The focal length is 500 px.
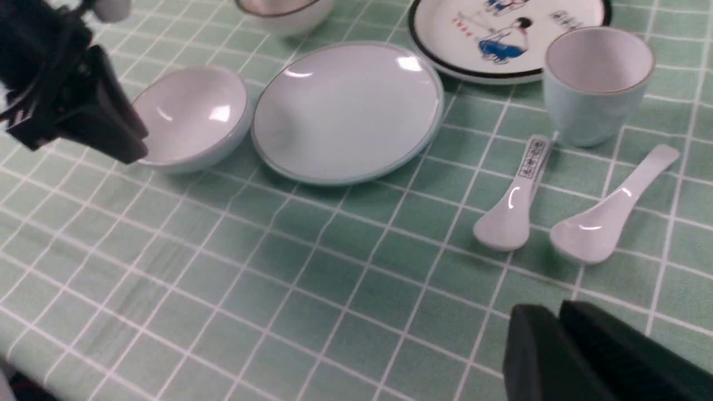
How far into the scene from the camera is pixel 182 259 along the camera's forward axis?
17.05 inches

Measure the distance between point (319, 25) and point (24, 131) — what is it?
0.350 metres

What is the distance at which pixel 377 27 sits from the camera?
1.827 feet

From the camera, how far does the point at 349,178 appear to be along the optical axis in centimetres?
42.5

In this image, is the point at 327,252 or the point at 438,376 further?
the point at 327,252

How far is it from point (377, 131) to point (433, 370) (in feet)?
0.719

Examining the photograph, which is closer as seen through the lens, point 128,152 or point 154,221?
point 128,152

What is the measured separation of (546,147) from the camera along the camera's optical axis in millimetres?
416

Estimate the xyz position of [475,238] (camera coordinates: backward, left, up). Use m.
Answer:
(-0.393, -0.085, -0.022)

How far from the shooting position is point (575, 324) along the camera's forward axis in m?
0.100

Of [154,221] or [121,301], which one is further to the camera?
[154,221]

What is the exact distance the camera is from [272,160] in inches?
17.93

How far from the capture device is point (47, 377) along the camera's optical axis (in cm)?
39.7

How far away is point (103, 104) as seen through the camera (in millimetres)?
345

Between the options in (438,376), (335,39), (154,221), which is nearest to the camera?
(438,376)

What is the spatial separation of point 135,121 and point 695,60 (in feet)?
1.554

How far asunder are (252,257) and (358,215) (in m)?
0.095

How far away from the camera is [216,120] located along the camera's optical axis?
510mm

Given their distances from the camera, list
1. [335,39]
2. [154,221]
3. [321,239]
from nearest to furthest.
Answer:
[321,239] < [154,221] < [335,39]

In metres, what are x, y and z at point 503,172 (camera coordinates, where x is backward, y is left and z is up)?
(-0.421, -0.114, 0.031)

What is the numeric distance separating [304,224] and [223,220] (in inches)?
3.02

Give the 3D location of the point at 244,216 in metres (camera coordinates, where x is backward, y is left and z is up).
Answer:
(-0.446, 0.108, -0.006)

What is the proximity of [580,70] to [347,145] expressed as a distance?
0.659 feet
